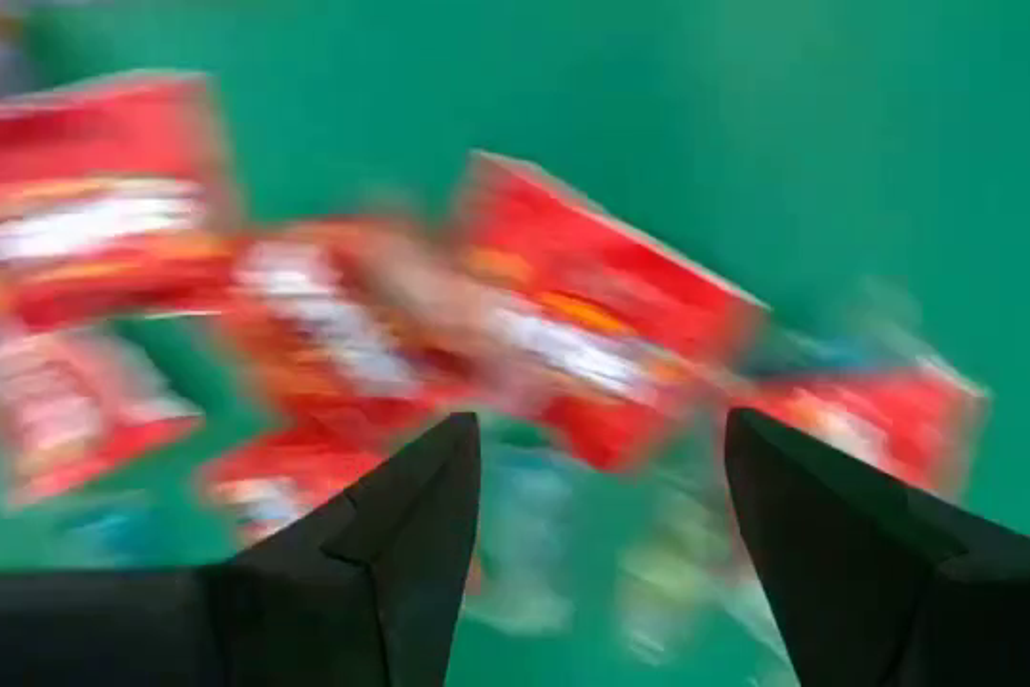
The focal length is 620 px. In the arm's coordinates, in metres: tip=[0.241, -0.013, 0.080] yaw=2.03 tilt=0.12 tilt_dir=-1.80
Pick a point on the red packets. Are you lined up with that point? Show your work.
Red packets: pixel (580, 315)
Where the gripper would land: (600, 333)
Error right in the image ≈ -0.005 m
Error up in the image ≈ 0.005 m
Image right, in the arm's axes = (cos(yaw), sin(yaw)) = (cos(2.03), sin(2.03)) = (-0.443, 0.896)
Image up, in the arm's axes = (-sin(yaw), cos(yaw)) = (-0.896, -0.443)
Move = error right · image right + error up · image up = -0.005 · (-0.443, 0.896) + 0.005 · (-0.896, -0.443) = (-0.002, -0.007) m
Target = tip + move = (0.241, -0.013) + (-0.002, -0.007) = (0.239, -0.020) m
Length of the move = √((-0.002)² + (-0.007)²) = 0.007 m
Lined up (within 0.02 m)? 0.007 < 0.02, so yes
